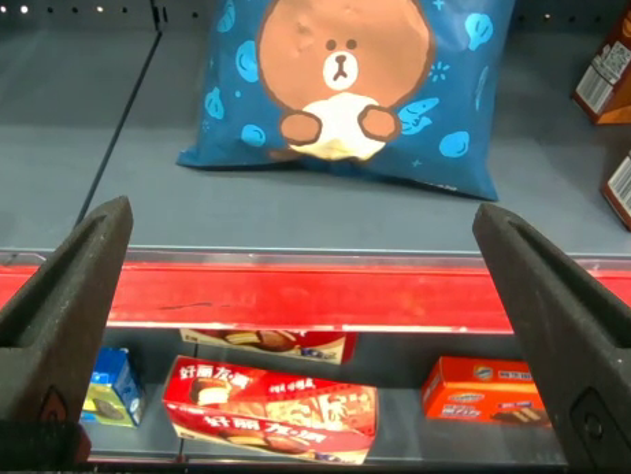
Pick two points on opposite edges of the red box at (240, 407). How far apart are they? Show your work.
Actual span: about 25.1 cm
Edge pixels: (165, 395), (376, 429)
Span in the image = sqrt((376 - 165)^2 + (429 - 395)^2) = 214 px
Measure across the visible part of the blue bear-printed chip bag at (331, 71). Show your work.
Actual span: about 16.2 cm
Edge pixels: (209, 59), (494, 89)
Span in the image = sqrt((494 - 209)^2 + (89 - 59)^2) = 287 px
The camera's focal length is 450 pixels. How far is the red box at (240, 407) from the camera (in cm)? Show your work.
Depth = focal length * actual span / span in the image = 450 * 25.1 / 214 = 52.8 cm
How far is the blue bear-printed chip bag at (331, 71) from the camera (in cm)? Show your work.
Depth = focal length * actual span / span in the image = 450 * 16.2 / 287 = 25.4 cm
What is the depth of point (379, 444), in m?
0.62
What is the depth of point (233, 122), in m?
0.27
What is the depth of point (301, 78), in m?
0.24
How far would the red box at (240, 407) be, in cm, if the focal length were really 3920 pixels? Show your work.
Depth = focal length * actual span / span in the image = 3920 * 25.1 / 214 = 459.8 cm
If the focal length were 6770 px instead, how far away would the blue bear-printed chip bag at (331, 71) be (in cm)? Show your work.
Depth = focal length * actual span / span in the image = 6770 * 16.2 / 287 = 382.1 cm
